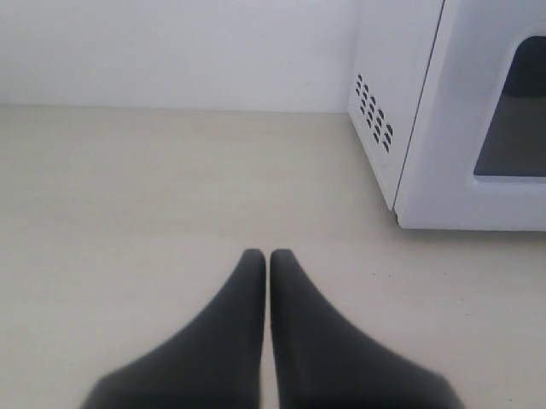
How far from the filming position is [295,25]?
0.616m

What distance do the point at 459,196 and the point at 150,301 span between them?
0.293 metres

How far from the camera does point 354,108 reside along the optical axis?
625 mm

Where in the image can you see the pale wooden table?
(128, 188)

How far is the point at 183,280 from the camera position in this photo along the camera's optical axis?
0.378m

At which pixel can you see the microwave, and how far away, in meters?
(401,101), 0.412 meters

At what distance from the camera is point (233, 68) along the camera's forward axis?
654 millimetres

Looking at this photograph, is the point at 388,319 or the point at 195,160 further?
the point at 195,160

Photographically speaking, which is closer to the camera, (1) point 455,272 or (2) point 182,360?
(2) point 182,360

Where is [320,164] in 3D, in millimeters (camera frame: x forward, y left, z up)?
(561, -65, 28)

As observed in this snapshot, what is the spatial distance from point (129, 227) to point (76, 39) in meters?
0.354

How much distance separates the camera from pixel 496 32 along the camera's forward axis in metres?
0.305

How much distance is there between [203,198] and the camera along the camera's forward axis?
49.0 cm

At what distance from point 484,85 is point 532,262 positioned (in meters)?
0.188

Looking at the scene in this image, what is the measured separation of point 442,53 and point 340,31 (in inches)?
12.82

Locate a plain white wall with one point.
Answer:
(171, 43)

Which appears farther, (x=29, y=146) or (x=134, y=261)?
(x=29, y=146)

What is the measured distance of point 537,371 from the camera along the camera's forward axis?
30.7 centimetres

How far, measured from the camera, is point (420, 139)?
362mm

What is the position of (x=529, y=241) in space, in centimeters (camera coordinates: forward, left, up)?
(42.9, -26.1, -5.7)
